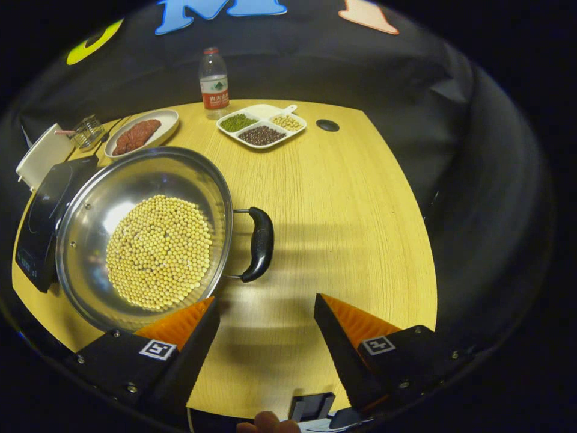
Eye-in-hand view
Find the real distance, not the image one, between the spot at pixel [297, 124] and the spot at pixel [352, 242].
0.288 m
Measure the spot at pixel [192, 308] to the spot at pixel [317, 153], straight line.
0.330 m
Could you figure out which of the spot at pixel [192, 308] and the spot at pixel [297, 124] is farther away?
The spot at pixel [297, 124]
